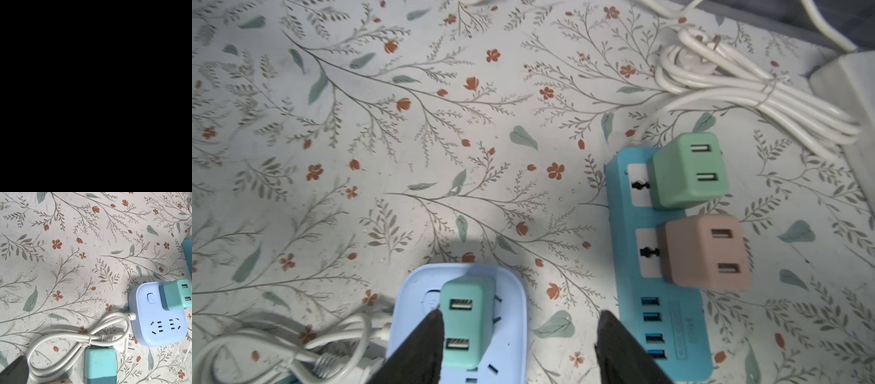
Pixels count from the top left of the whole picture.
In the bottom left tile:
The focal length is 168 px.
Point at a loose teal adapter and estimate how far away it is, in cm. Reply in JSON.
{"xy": [101, 368], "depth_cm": 22.5}
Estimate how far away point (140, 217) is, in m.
0.368
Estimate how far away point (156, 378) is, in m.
0.279
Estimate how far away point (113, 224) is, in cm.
33.4
